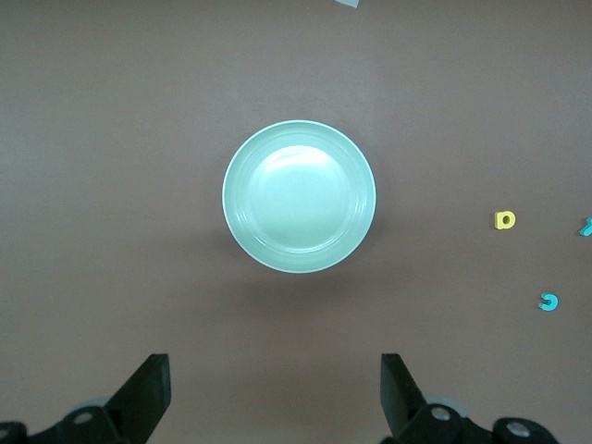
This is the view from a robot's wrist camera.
How broad is the green plate seen at [299, 191]?
196 millimeters.

Where along the depth axis is the green plate seen at [299, 191], counting from the camera?
481 millimeters.

